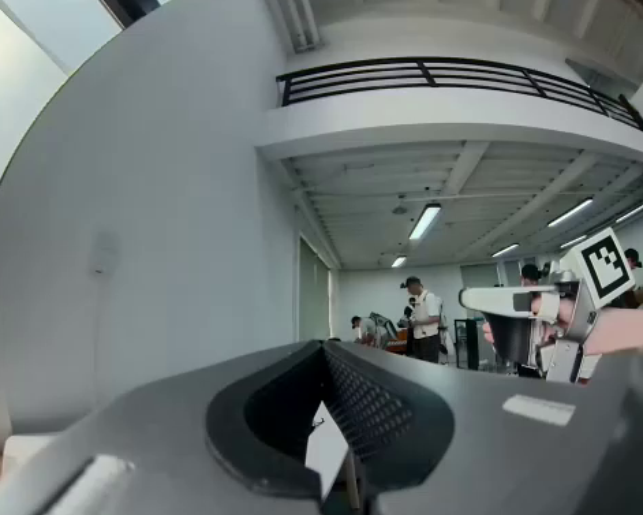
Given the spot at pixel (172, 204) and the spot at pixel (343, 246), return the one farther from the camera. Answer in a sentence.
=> As for the spot at pixel (172, 204) and the spot at pixel (343, 246), the farther away is the spot at pixel (343, 246).
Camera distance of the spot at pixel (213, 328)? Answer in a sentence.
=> The spot at pixel (213, 328) appears at a camera distance of 3.3 feet.
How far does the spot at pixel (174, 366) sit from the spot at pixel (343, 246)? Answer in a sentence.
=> The real-world distance between the spot at pixel (343, 246) and the spot at pixel (174, 366) is approximately 14.9 feet.
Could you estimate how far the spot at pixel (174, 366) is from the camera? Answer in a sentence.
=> The distance between the lens and the spot at pixel (174, 366) is 2.4 feet.
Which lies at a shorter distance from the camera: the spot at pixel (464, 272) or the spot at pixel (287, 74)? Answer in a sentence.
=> In this photo, of the spot at pixel (464, 272) and the spot at pixel (287, 74), the one closer to the camera is the spot at pixel (287, 74).
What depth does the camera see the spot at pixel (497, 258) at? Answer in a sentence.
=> The range from the camera to the spot at pixel (497, 258) is 17.1 feet.
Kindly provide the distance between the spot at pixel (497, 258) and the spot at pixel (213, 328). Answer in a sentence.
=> In the real scene, the spot at pixel (497, 258) and the spot at pixel (213, 328) are separated by 24.0 feet, point to point.
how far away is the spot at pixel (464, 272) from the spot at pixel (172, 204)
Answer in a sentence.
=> Between the spot at pixel (172, 204) and the spot at pixel (464, 272), the distance is 22.3 feet.
